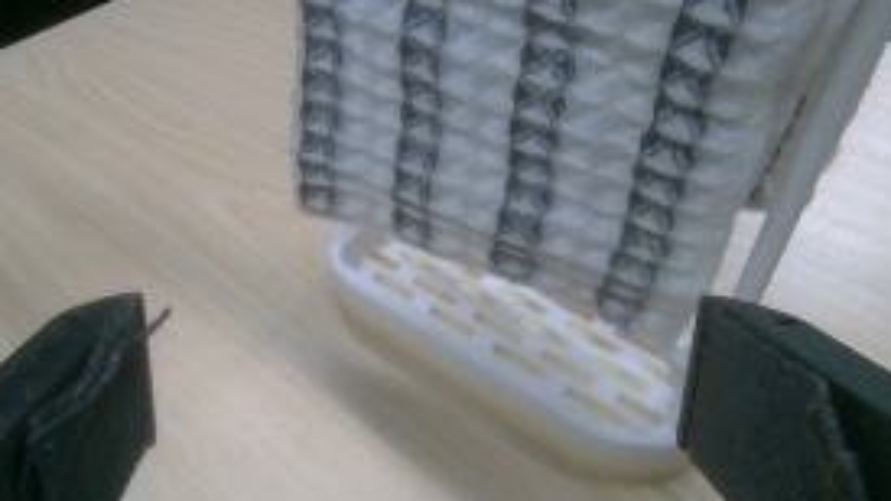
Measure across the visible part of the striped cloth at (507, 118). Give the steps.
True size ≈ 13.9 cm
Edges: (297, 118), (795, 118)
Size in pixels = 795 - 297 = 498 px
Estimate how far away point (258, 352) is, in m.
0.298
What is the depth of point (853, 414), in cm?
7.1
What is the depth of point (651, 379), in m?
0.258
